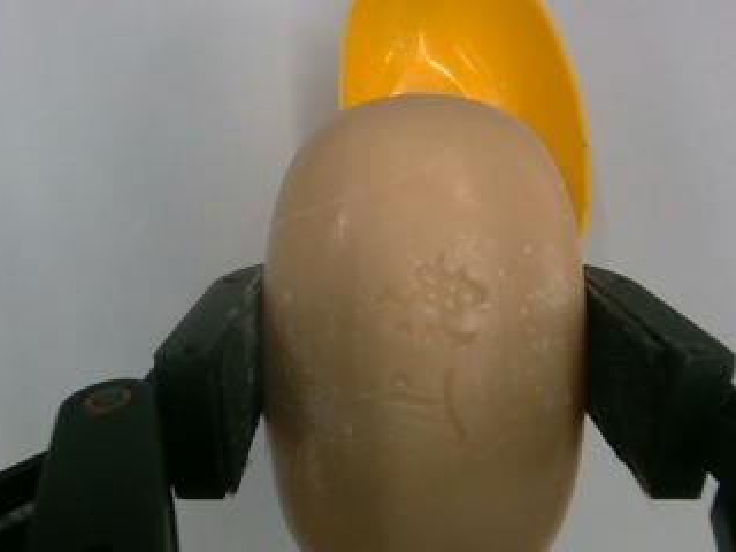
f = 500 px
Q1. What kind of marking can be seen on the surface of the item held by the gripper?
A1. It has shallow impressed marks that look like worn characters or a logo.

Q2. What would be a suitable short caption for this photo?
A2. Gripper holding a beige soap-like bar

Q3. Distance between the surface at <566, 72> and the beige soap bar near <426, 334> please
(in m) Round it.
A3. 0.14 m

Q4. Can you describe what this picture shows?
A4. A black gripper holds a rounded beige object resembling a bar of soap, with a shiny yellow-orange object partly hidden behind it on a pale grey surface.

